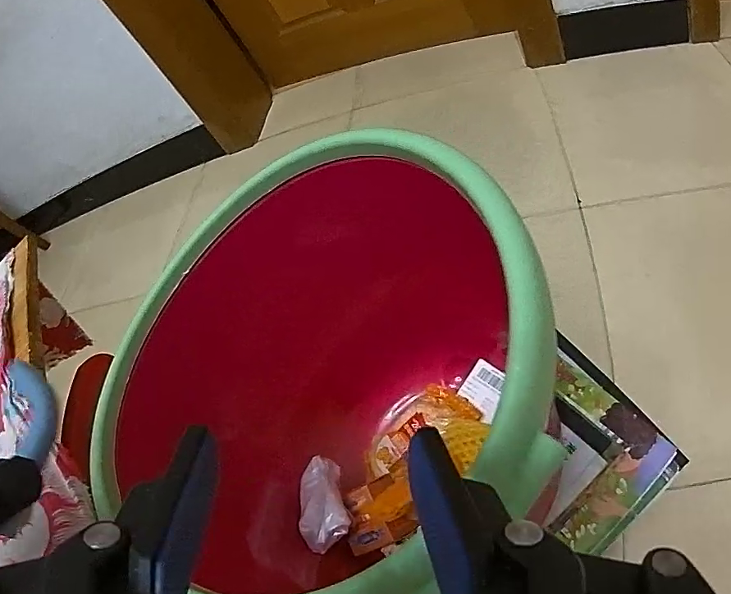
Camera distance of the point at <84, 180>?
1.566 m
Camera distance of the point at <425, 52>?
1.325 m
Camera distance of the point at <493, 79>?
1.143 m
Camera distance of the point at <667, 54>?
0.964 m
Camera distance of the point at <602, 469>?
0.361 m
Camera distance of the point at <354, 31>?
1.321 m
